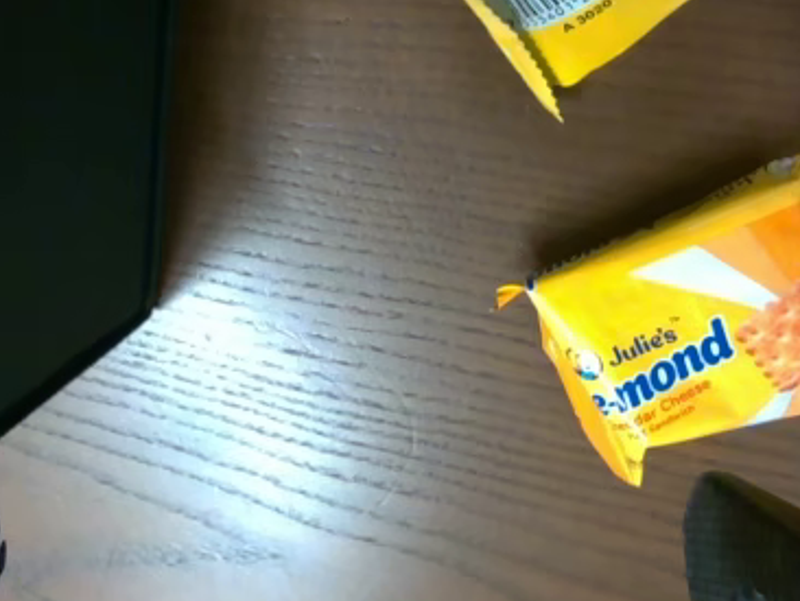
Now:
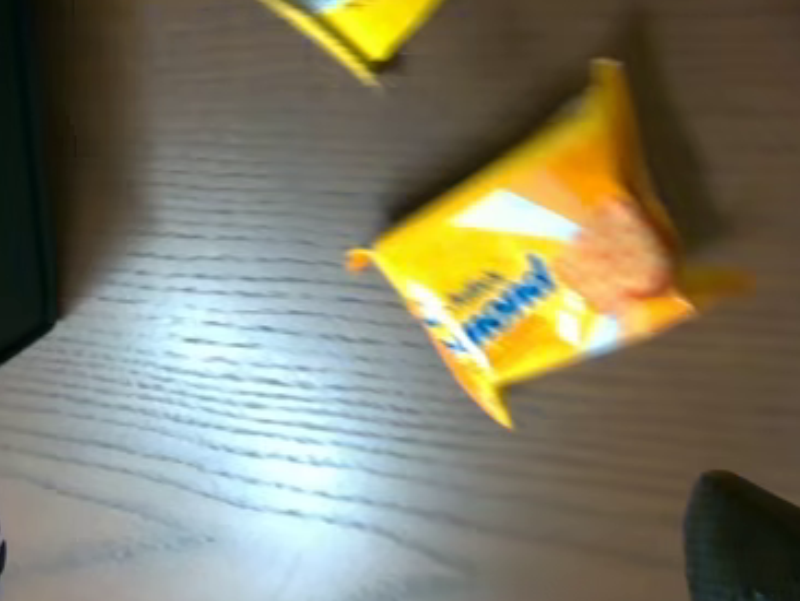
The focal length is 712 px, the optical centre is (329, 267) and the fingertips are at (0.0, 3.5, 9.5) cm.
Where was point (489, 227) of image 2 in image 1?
[669, 282]
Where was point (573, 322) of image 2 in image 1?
[744, 393]
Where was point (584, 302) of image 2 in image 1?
[762, 375]
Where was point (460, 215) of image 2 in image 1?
[643, 267]
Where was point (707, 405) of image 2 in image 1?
out of view
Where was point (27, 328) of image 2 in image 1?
[120, 323]
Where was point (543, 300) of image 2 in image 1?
[715, 366]
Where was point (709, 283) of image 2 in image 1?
out of view
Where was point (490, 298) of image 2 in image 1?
[661, 359]
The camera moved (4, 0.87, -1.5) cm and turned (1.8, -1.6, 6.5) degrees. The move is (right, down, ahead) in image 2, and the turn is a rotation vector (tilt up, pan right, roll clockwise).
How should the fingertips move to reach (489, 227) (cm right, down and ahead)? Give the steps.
Same point in image 1: (669, 282)
Lens distortion: small
With the camera's turn undone = (669, 282) rotated by (-1.8, 1.6, -6.5) degrees = (695, 264)
Disparity in x = 695 - 489 = 206 px
Pixels from centre = 695 - 329 = 366 px
Depth = (focal length * move right - pixels from centre * move ahead) / disparity = (712 * 4 - 366 * (-1.5)) / 206 = (2848 - (-549)) / 206 = 3397 / 206 = 16.5 cm
Right of the camera = (x - centre x) * depth / focal length = (489 - 329) * 16.5 / 712 = 3.7 cm
Down from the camera = (y - centre y) * depth / focal length = (227 - 267) * 16.5 / 712 = -0.9 cm
Offset = (right, down, depth) - fingertips = (3.7, -0.9, 16.5) - (0.0, 3.5, 9.5) = (3.7, -4.4, 7.0) cm
Would the fingertips close on that exact spot? no
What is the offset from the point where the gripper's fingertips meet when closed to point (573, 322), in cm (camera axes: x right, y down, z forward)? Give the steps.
Same point in image 1: (744, 393)
Lens distortion: small
With the camera's turn undone = (744, 393) rotated by (-1.8, 1.6, -6.5) degrees = (786, 368)
Disparity in x = 786 - 573 = 213 px
Pixels from centre = 786 - 329 = 457 px
Depth = (focal length * move right - pixels from centre * move ahead) / disparity = (712 * 4 - 457 * (-1.5)) / 213 = (2848 - (-685.5)) / 213 = 3533.5 / 213 = 16.6 cm
Right of the camera = (x - centre x) * depth / focal length = (573 - 329) * 16.6 / 712 = 5.7 cm
Down from the camera = (y - centre y) * depth / focal length = (322 - 267) * 16.6 / 712 = 1.3 cm
Offset = (right, down, depth) - fingertips = (5.7, 1.3, 16.6) - (0.0, 3.5, 9.5) = (5.7, -2.2, 7.1) cm
Would the fingertips close on that exact spot? no
